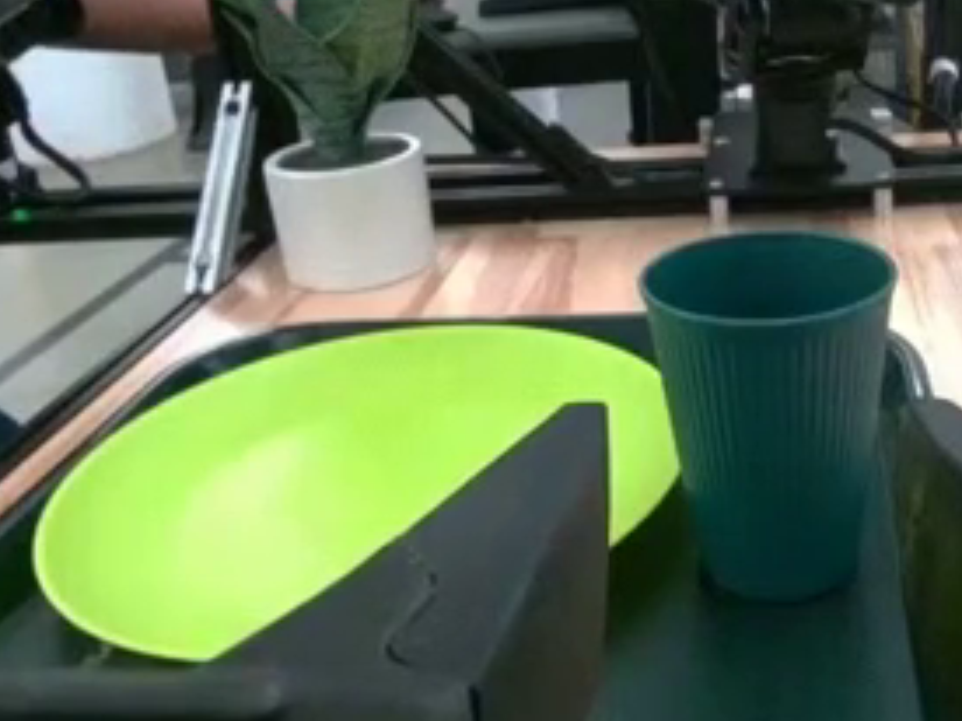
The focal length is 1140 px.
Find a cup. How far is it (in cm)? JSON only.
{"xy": [764, 411], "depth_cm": 33.9}
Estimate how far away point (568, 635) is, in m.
0.083
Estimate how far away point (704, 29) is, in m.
1.137
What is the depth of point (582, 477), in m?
0.087
